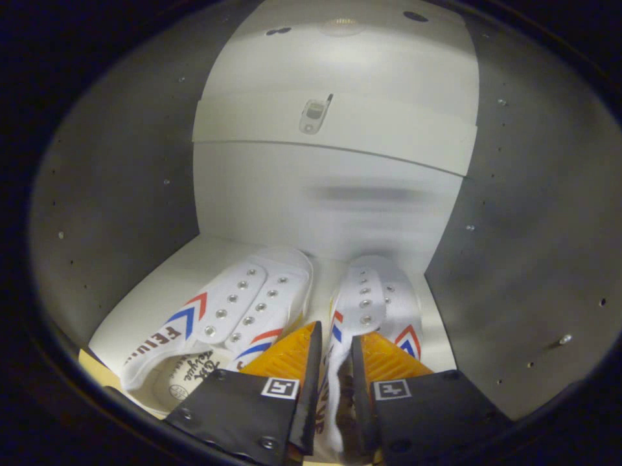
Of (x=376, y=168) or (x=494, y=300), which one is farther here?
(x=376, y=168)

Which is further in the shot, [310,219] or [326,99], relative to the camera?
[310,219]

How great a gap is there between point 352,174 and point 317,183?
4.0cm

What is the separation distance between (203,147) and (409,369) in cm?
32.4

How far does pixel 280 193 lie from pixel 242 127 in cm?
10.8

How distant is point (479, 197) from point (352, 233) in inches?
5.85

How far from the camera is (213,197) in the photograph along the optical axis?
271 mm

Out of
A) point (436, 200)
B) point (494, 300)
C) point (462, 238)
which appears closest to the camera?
point (494, 300)

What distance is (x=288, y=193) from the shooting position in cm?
24.4

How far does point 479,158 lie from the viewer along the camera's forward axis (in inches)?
5.47

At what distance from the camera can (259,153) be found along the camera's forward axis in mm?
228

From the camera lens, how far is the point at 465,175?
0.18m

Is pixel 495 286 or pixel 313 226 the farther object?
pixel 313 226

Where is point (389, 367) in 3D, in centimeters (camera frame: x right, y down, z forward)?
(3.2, 7.0, 7.2)

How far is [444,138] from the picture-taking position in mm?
170

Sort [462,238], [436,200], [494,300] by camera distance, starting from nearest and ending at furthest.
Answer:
[494,300]
[462,238]
[436,200]

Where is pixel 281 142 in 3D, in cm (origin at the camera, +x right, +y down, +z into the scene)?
(-3.6, -11.6, 21.7)

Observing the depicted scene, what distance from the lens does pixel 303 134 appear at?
208 millimetres

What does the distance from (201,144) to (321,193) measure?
185mm

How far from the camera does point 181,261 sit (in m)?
0.23

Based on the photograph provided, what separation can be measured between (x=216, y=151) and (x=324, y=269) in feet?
0.72

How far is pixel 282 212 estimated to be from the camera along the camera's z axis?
257 mm

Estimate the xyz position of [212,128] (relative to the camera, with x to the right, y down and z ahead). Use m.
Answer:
(-0.135, -0.155, 0.224)
